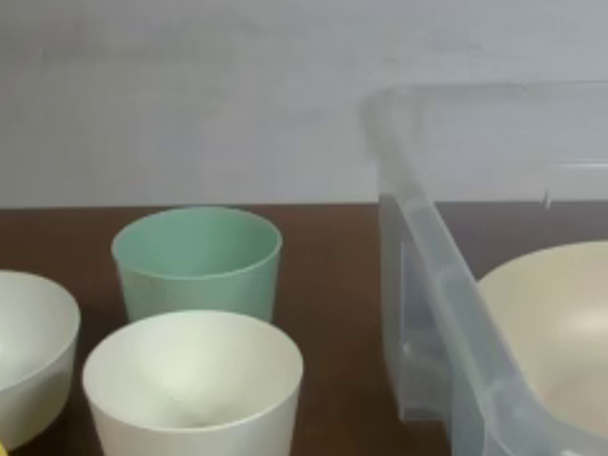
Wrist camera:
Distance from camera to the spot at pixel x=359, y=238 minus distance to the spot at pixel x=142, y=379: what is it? 27.1 cm
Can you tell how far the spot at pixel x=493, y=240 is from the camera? 43.9 cm
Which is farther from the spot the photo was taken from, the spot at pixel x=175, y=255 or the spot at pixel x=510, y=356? the spot at pixel x=175, y=255
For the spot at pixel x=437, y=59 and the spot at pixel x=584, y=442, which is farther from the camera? the spot at pixel x=437, y=59
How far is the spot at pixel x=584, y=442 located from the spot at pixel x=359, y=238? 39.7 cm
